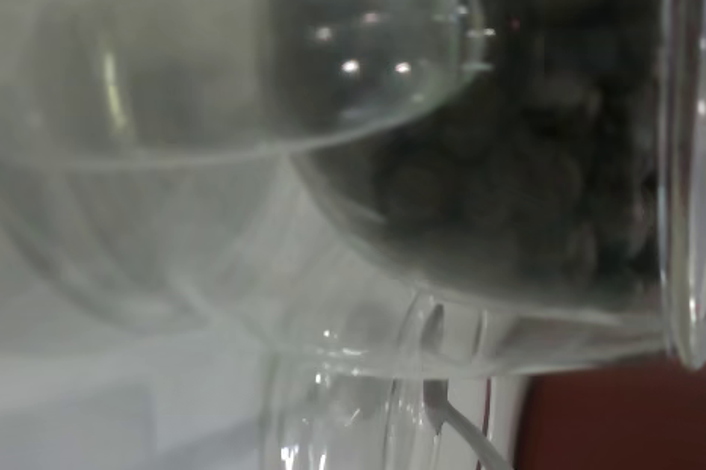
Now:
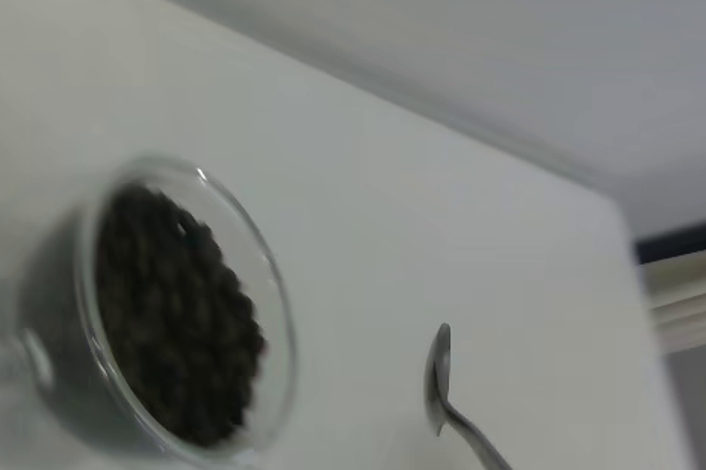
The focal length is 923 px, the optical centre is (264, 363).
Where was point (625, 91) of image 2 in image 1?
out of view
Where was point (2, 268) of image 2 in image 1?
out of view
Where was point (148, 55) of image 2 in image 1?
out of view
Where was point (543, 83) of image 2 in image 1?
out of view
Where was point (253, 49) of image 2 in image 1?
out of view
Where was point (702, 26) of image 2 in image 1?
out of view
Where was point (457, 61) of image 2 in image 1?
out of view
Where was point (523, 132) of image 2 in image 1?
out of view
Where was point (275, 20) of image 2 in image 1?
out of view
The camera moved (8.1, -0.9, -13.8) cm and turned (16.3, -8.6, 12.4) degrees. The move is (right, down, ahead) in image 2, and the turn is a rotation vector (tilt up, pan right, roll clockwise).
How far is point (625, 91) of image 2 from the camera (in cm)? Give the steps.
In image 1: out of view, so can't triangulate
Estimated depth ~ 66.1 cm
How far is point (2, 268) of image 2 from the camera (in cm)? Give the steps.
In image 1: out of view, so can't triangulate
Estimated depth ~ 29.9 cm
